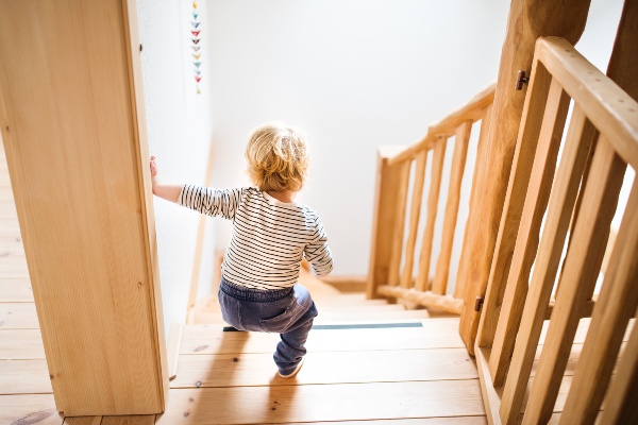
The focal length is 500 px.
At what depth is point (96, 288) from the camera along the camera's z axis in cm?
126

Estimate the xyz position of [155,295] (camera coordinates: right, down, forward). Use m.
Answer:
(-0.43, 0.22, 1.32)

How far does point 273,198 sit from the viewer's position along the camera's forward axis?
55.0 inches

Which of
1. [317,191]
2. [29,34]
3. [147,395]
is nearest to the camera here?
[29,34]

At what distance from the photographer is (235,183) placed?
4.06 meters

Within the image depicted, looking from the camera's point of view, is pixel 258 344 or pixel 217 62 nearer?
pixel 258 344

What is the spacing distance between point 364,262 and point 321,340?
271 centimetres

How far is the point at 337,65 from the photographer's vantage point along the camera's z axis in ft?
12.2

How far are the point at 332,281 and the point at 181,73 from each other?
2.68 meters

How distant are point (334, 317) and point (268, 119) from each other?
200cm

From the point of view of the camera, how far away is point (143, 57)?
1.32 metres

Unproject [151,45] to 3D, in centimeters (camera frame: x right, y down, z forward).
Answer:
(-48, -48, 143)

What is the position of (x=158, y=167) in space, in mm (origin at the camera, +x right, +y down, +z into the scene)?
(-486, -137, 1514)

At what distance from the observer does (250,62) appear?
12.0 ft

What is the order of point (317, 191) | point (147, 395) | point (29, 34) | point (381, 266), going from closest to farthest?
point (29, 34), point (147, 395), point (381, 266), point (317, 191)

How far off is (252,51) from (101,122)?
2719mm

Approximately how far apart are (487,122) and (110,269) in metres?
1.30

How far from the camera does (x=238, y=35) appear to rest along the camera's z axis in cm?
355

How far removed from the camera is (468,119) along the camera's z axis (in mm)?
1901

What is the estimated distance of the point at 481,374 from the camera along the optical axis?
1614mm

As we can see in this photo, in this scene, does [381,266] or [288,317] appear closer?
[288,317]

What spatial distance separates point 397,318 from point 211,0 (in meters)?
2.52

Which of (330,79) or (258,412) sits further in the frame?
(330,79)
